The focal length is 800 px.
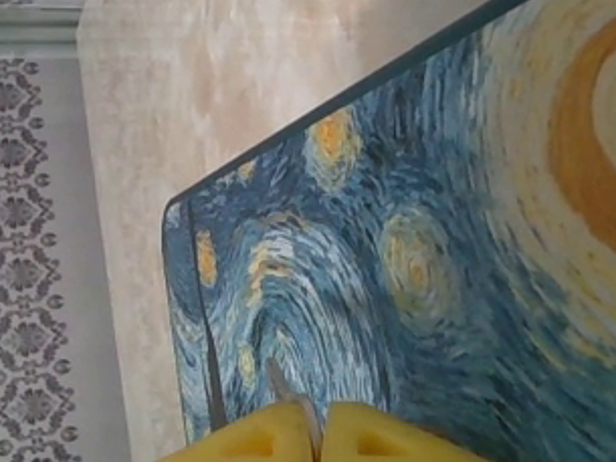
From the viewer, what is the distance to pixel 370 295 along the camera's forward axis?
0.111 metres

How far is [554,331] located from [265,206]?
2.97 inches

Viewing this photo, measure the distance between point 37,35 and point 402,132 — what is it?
2.491ft

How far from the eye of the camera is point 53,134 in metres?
0.785

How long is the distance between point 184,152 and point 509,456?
0.382 metres

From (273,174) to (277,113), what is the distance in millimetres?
188

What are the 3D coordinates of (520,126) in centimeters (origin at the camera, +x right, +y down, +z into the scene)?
(2.1, -1.0, 7.7)

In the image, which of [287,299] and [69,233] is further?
[69,233]

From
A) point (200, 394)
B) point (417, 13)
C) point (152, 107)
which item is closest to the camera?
point (200, 394)

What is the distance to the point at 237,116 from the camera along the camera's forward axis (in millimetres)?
367

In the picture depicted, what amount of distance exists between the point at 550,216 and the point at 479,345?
0.065 ft

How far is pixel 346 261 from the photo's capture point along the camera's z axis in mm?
117

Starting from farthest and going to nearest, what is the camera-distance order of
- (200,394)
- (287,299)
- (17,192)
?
(17,192) > (200,394) > (287,299)

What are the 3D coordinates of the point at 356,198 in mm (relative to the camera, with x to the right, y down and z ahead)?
(7, -5, 112)

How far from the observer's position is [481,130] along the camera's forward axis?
83 mm

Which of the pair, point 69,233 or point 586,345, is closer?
point 586,345

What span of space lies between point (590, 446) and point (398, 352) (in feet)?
0.115

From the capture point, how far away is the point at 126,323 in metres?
0.656

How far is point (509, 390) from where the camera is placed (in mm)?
84

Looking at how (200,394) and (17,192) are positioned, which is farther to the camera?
(17,192)

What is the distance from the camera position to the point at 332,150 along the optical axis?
0.388ft

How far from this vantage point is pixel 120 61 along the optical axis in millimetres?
585

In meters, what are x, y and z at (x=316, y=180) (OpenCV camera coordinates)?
(0.001, -0.008, 0.124)
